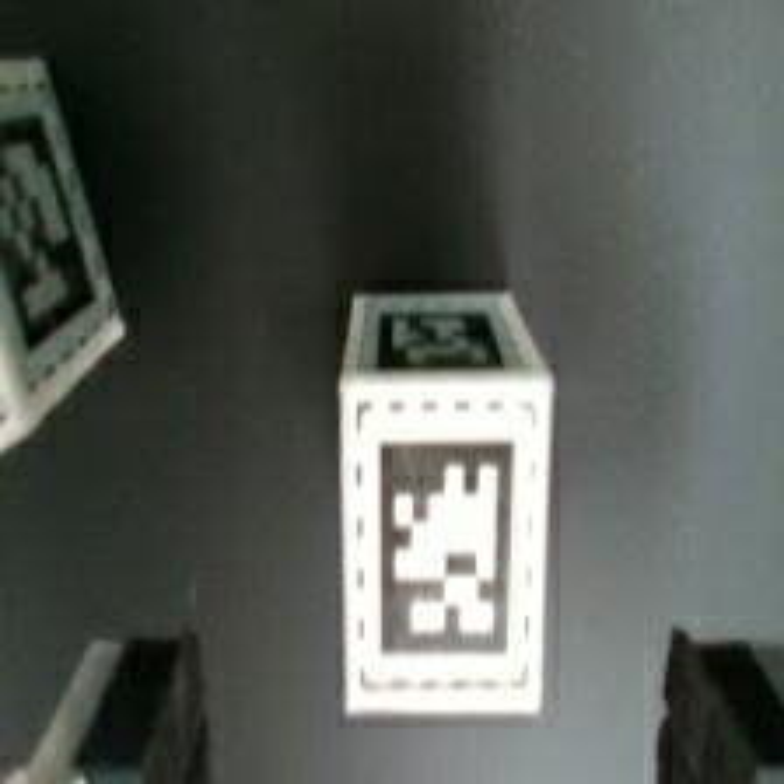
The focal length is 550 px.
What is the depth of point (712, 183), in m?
0.105
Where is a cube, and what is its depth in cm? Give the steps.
Location: (446, 397)
Endpoints: (344, 505), (547, 505)
Size in pixels = 547 - 344 = 203 px
Real size: about 3.0 cm
Distance = focal length * real size / size in pixels = 550 * 3.0 / 203 = 8.1 cm
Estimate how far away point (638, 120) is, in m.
0.103
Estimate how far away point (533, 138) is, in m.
0.103
